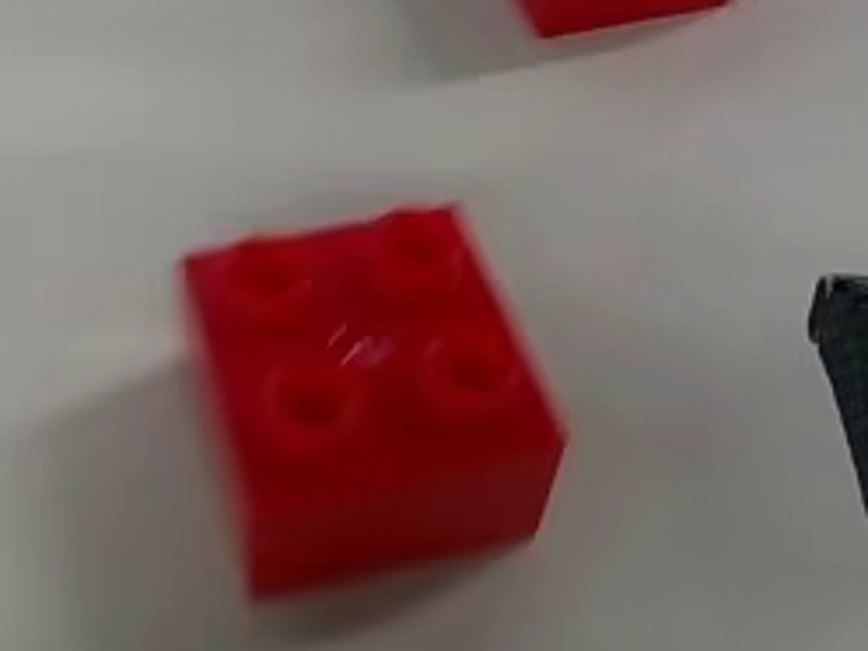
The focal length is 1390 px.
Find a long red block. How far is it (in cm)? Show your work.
Pixel: (376, 390)
Edge pixels: (343, 226), (416, 561)
Span in pixels = √((416 − 343)² + (561 − 226)²) = 343 px
Actual span ≈ 3.5 cm
Depth = focal length × actual span ÷ span in pixels = 1390 × 3.5 ÷ 343 = 14.2 cm
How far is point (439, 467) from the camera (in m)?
0.131
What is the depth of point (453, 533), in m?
0.139
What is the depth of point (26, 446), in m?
0.150
